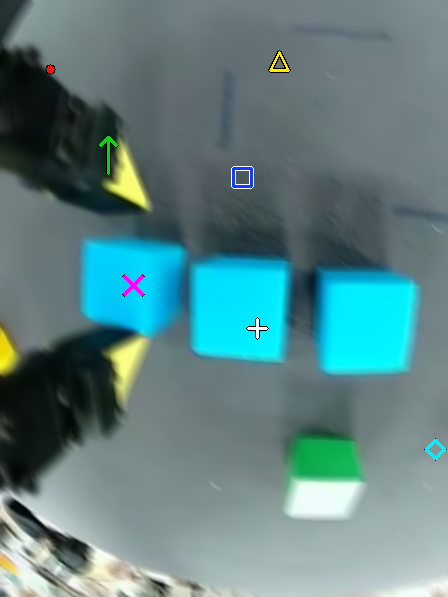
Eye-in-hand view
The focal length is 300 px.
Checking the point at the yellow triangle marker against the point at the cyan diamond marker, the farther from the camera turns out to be the point at the cyan diamond marker.
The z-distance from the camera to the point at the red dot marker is 4.7 inches.
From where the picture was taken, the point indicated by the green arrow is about 2.9 inches away.
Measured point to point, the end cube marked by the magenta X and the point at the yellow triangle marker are 4.3 inches apart.
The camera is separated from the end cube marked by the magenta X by 4.0 inches.
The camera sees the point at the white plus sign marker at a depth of 3.7 inches.
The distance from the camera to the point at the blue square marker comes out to 4.4 inches.
